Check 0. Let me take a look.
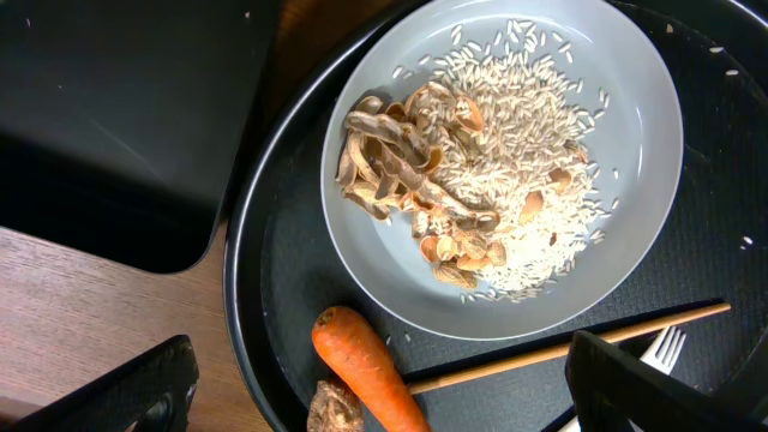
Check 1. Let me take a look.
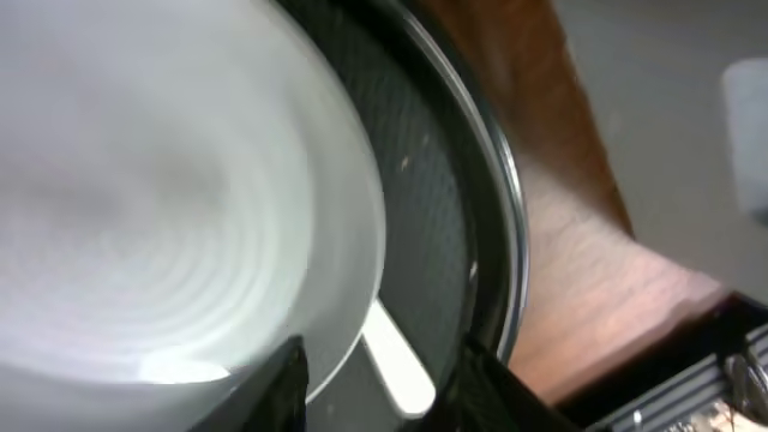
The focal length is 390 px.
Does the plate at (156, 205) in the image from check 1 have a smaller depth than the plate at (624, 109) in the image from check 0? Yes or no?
Yes

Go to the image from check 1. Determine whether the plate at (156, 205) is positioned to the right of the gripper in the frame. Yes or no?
No

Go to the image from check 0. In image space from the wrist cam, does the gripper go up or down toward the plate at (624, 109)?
Up

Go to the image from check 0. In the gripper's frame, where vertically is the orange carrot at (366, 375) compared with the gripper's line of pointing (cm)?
11 cm down

